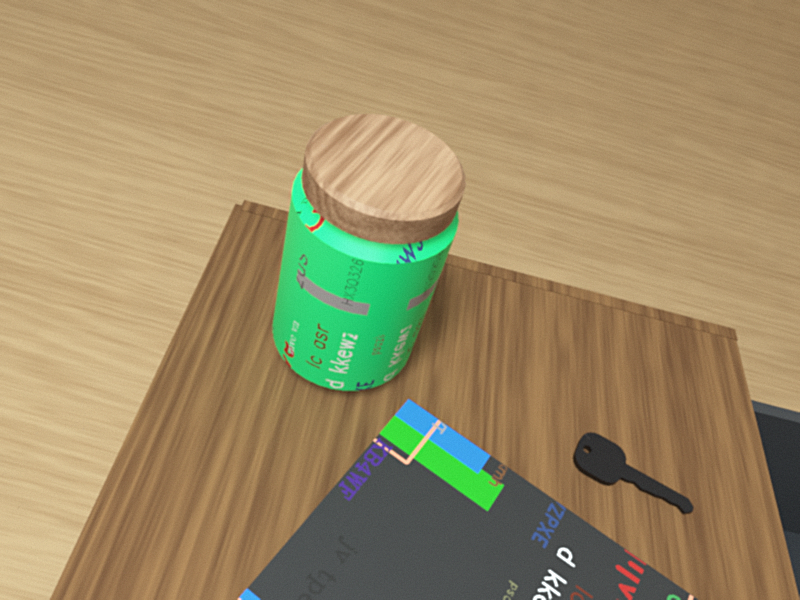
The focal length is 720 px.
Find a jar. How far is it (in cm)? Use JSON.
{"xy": [364, 248], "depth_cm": 25.1}
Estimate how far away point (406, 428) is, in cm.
29.0
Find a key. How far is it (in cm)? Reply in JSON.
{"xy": [615, 469], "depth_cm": 31.6}
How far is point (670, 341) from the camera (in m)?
0.382
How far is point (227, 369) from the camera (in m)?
0.310
